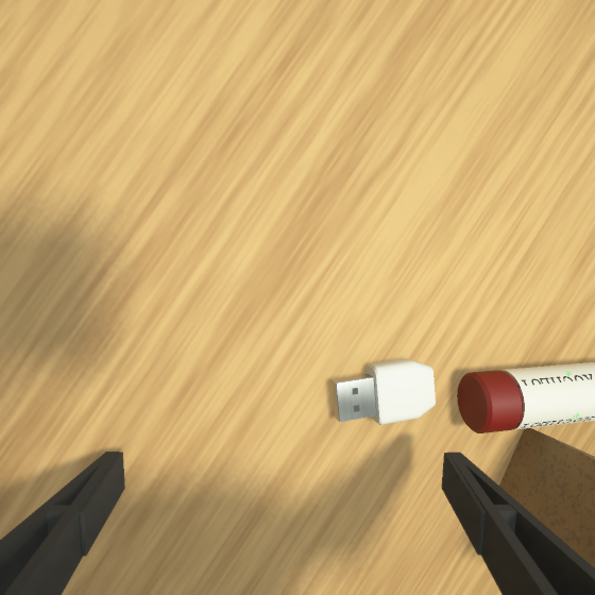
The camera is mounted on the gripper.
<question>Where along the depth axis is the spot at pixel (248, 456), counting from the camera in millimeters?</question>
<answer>approximately 147 millimetres</answer>
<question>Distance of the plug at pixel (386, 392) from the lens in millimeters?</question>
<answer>approximately 146 millimetres</answer>
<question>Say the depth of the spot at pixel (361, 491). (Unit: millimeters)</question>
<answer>approximately 156 millimetres</answer>
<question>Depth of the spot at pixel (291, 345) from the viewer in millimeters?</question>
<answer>approximately 147 millimetres</answer>
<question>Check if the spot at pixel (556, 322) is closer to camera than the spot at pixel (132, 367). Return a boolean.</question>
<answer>false</answer>
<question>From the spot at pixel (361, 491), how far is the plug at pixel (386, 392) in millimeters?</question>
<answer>approximately 35 millimetres</answer>
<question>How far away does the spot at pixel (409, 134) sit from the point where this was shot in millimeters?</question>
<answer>approximately 150 millimetres</answer>
